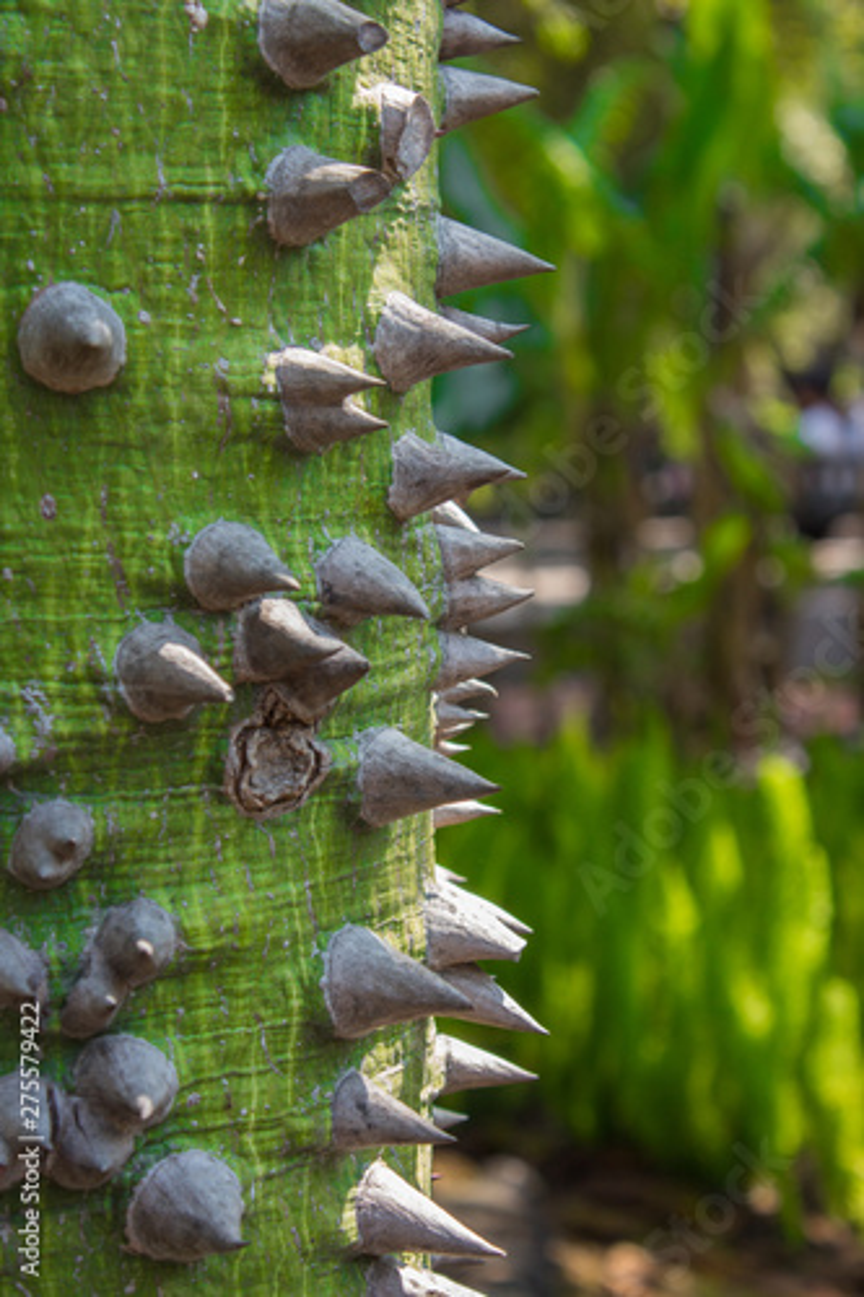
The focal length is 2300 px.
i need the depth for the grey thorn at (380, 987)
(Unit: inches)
17.1 in
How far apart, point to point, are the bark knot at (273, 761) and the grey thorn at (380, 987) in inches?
1.9 in
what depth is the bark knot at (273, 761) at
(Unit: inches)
16.9 in
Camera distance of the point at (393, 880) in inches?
18.0 in
